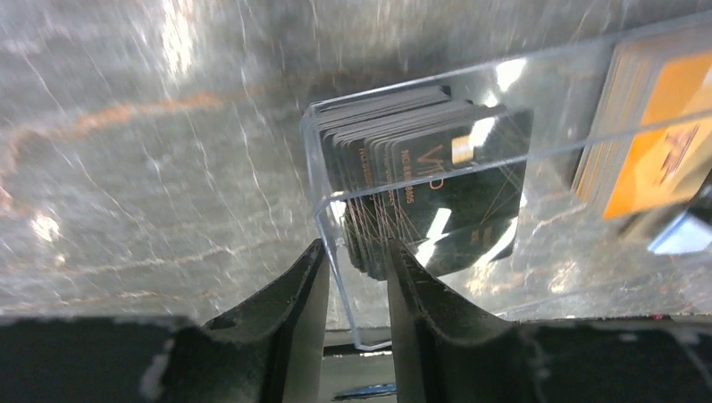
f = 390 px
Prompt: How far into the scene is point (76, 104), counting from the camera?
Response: 14cm.

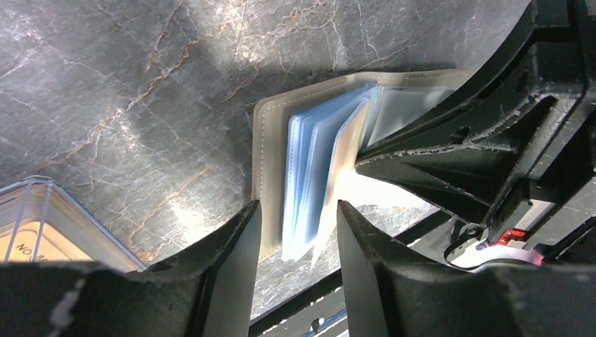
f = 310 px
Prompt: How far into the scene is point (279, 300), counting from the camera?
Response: 27cm.

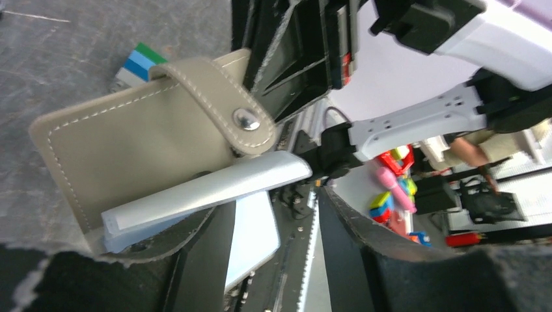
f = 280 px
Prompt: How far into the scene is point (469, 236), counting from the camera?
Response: 343cm.

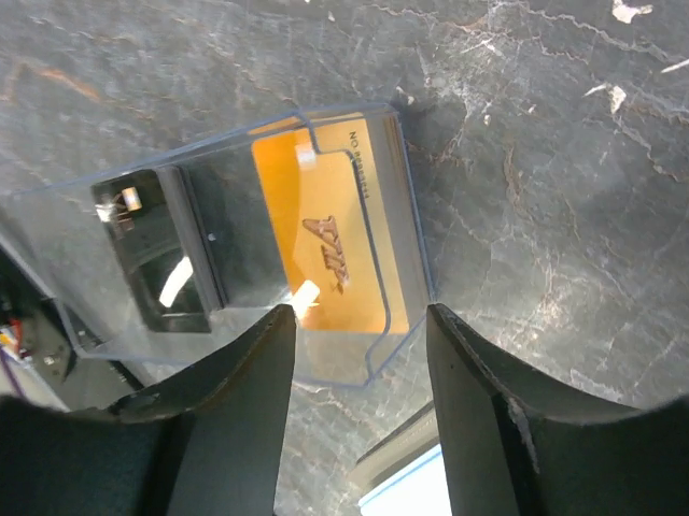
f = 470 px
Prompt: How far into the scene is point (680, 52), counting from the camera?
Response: 13cm.

